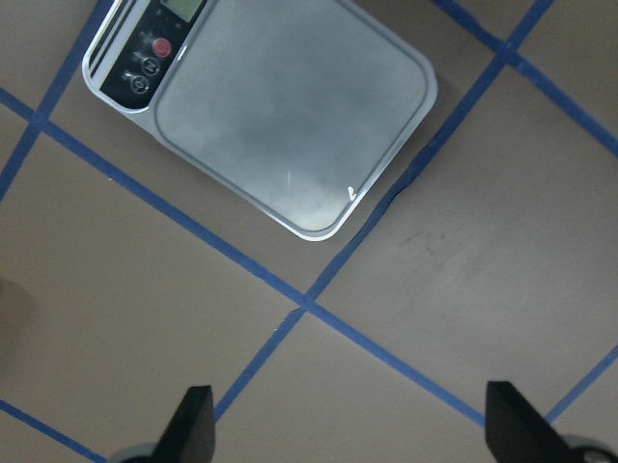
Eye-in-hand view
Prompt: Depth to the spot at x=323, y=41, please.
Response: 10.9 in.

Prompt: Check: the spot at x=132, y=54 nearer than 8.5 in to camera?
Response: No.

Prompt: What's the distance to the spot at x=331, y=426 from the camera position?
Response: 15.4 in.

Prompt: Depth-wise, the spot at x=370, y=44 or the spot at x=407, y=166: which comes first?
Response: The spot at x=370, y=44.

